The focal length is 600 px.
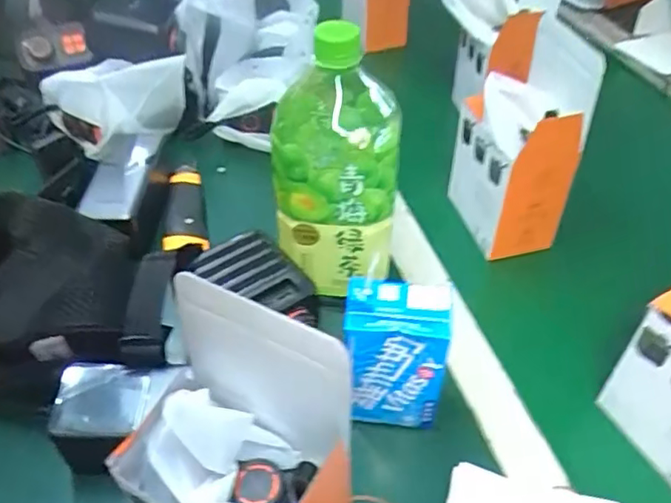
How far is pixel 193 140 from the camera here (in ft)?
1.991

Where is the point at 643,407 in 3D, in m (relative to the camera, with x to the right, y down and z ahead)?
(0.206, 0.104, 0.397)

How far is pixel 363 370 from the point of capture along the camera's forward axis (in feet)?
1.238

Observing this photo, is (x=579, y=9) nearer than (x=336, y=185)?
No

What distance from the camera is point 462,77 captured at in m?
0.751

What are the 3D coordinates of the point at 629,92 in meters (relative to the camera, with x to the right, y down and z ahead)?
(0.214, -0.116, 0.435)

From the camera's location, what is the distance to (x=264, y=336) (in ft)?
0.863

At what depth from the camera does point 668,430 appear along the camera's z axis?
0.383 m

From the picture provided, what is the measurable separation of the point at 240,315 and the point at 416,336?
0.125 metres

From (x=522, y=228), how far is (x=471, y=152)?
81mm

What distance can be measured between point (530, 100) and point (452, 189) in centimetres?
13.6

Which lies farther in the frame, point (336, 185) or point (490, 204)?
point (490, 204)

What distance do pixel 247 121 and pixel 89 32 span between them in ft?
0.615

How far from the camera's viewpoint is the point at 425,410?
1.318ft

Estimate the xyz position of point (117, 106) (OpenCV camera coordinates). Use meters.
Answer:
(-0.205, -0.136, 0.560)

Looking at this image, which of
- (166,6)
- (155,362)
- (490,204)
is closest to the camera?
(155,362)

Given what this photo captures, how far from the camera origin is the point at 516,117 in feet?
1.601

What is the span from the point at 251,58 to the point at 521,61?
27.0 cm

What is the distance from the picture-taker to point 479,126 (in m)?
0.503

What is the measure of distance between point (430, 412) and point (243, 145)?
35.2cm

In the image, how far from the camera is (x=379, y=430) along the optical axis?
421 millimetres

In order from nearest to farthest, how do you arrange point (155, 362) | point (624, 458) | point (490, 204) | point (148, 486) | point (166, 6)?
point (148, 486), point (155, 362), point (490, 204), point (166, 6), point (624, 458)

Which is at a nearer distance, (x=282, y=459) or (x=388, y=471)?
(x=282, y=459)
